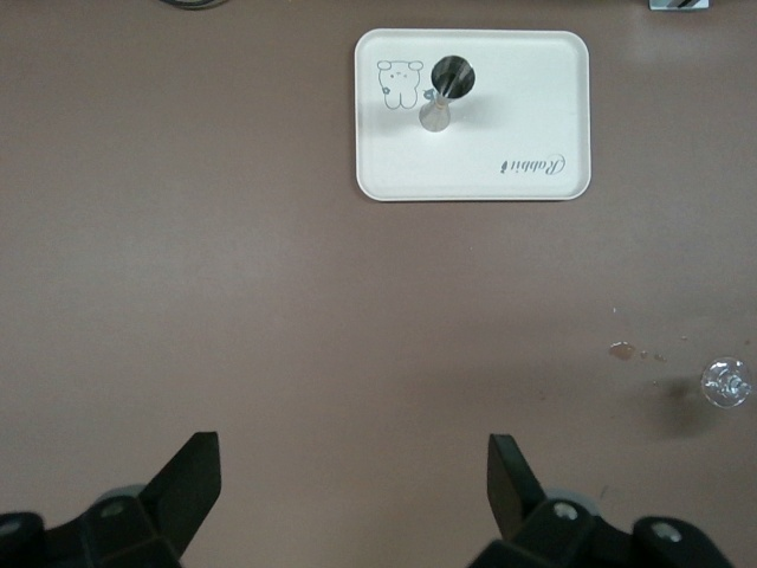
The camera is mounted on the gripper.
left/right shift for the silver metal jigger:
8.5 centimeters to the right.
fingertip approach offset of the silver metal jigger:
34.2 centimeters.
